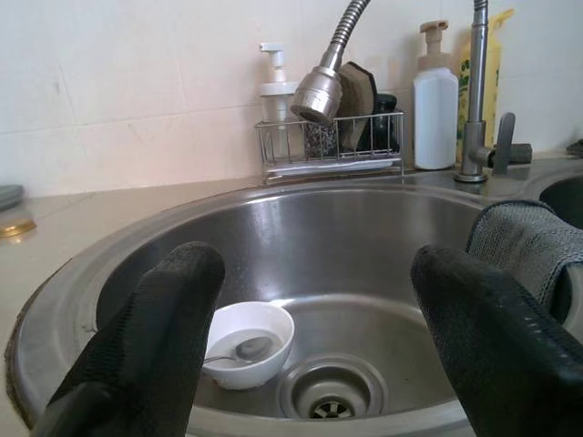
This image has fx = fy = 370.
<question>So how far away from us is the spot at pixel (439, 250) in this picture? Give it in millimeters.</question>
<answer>95 mm.</answer>
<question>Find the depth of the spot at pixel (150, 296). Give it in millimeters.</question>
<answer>72 mm.</answer>
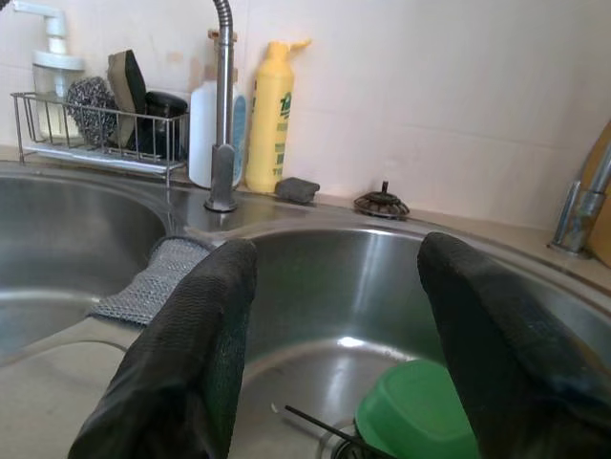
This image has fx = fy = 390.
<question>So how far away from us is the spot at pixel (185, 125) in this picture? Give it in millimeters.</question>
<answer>513 mm.</answer>
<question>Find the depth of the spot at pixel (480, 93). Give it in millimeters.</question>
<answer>515 mm.</answer>
